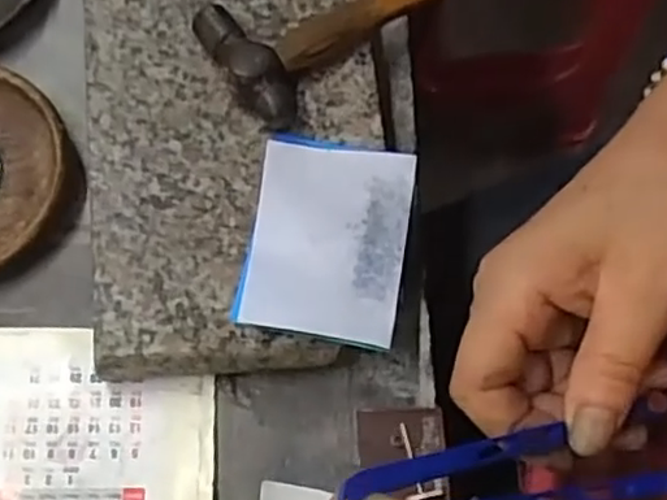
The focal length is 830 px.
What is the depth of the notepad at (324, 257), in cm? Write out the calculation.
Opposite edges: (342, 146), (314, 337)
True size ≈ 8.1 cm
Apparent size = √((342 − 314)² + (337 − 146)²) = 193 px
Distance = focal length × true size / apparent size = 830 × 8.1 / 193 = 34.8 cm
